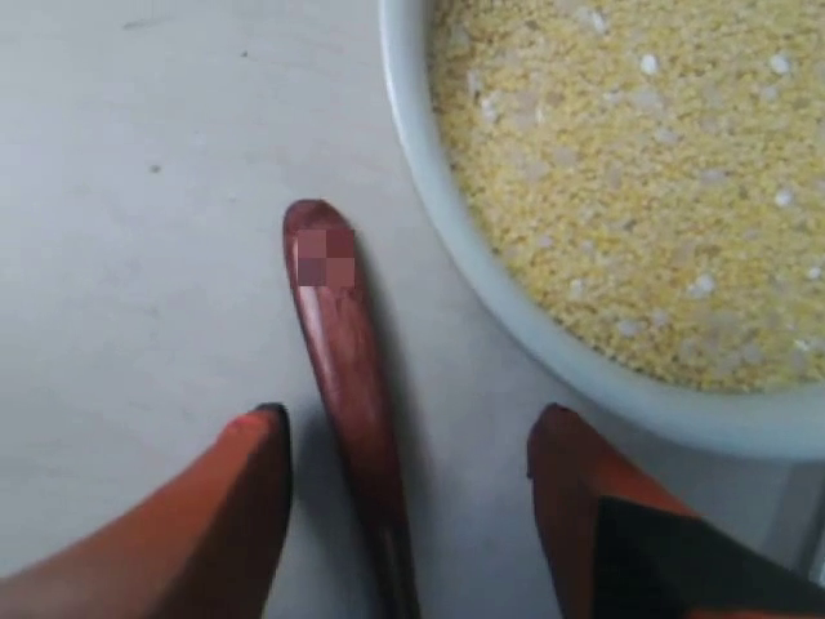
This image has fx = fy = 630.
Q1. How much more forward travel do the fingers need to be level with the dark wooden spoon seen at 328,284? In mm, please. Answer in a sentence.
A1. The approach-axis offset between the TCP and the dark wooden spoon seen at 328,284 is 13 mm.

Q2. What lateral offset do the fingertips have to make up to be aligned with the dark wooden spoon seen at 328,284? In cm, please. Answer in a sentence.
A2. The left/right gap between the gripper fingers and the dark wooden spoon seen at 328,284 measures 2 cm to the left.

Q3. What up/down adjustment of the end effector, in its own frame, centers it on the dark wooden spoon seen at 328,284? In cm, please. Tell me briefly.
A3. The gripper should go 3 cm up.

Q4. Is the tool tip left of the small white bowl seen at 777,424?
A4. Yep

